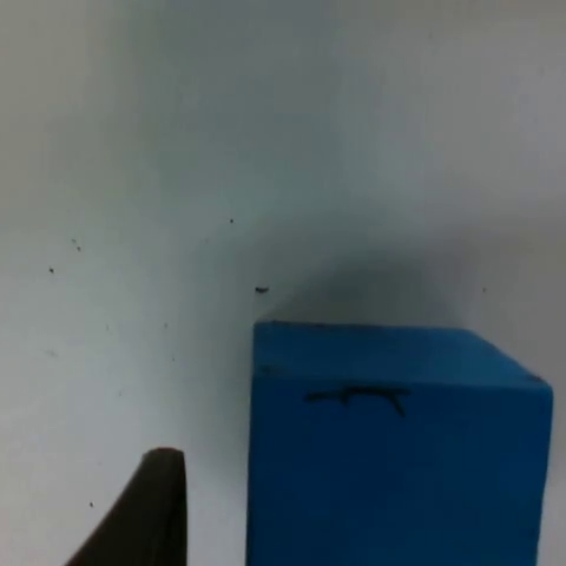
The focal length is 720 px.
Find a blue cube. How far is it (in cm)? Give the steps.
Position in the image: (400, 442)
Endpoints: (250, 442), (548, 453)
Size in the image = √((548 - 250)² + (453 - 442)²) = 298 px
True size ≈ 5.0 cm
Depth = focal length × true size / size in the image = 720 × 5.0 / 298 = 12.1 cm
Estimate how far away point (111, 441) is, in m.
0.176
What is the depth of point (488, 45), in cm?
15.8
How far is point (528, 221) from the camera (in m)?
0.163
